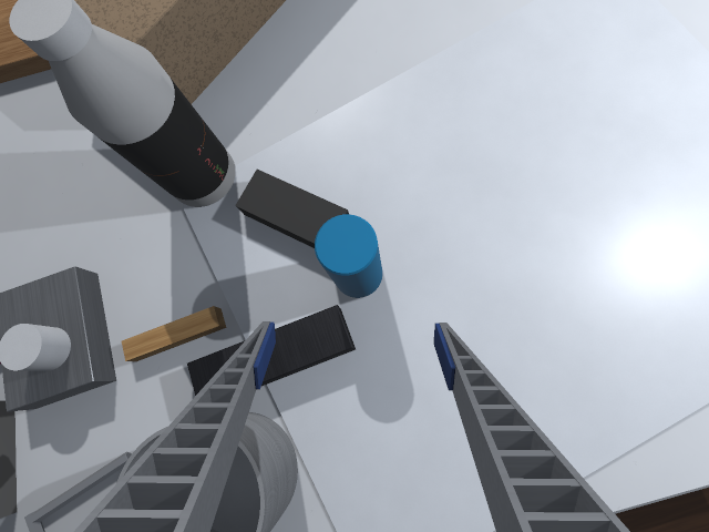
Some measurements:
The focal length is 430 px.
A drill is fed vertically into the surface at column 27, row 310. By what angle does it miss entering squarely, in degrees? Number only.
0
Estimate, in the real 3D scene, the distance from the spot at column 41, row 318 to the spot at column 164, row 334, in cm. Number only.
9
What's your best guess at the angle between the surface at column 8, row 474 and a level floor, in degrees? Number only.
90
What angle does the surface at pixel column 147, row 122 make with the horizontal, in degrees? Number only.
90
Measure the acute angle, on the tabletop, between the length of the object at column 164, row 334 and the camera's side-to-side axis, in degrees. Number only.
20
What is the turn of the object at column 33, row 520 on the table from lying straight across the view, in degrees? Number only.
33
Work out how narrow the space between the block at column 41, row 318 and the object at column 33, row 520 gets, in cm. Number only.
5
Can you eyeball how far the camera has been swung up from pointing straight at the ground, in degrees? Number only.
15
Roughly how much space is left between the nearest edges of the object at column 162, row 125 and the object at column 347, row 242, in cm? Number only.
11
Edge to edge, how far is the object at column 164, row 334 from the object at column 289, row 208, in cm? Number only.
7
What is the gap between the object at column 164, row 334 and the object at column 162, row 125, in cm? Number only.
8
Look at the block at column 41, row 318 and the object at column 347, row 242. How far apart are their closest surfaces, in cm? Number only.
18
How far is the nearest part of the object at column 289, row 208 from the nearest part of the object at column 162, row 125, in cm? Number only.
2
